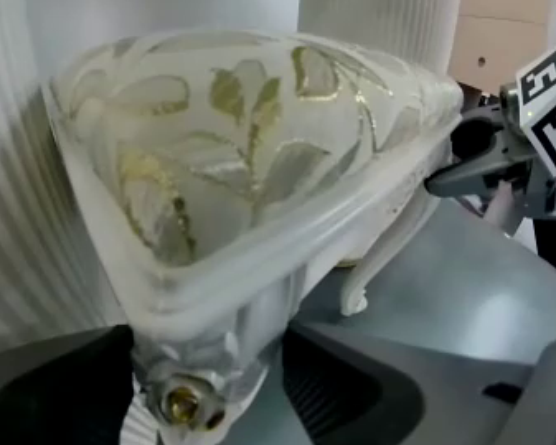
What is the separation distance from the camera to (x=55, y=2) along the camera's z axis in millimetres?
212

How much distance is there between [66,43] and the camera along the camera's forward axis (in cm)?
26.4

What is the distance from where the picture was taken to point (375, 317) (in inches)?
19.17

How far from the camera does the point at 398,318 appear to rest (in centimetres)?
49.6

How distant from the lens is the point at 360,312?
48.5 centimetres

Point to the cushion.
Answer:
(220, 149)
